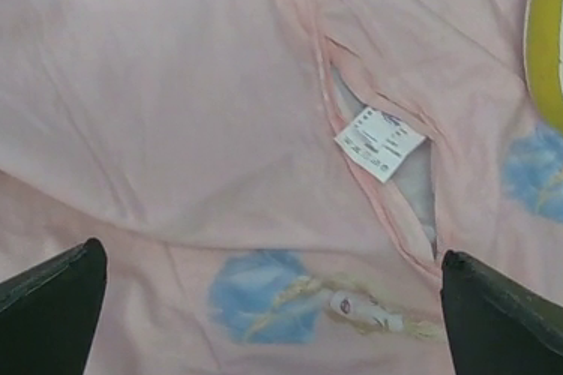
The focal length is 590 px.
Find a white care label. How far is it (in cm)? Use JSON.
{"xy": [376, 141], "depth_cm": 43.2}
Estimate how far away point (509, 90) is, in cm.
46.2
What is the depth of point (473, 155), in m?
0.450
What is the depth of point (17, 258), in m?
0.342
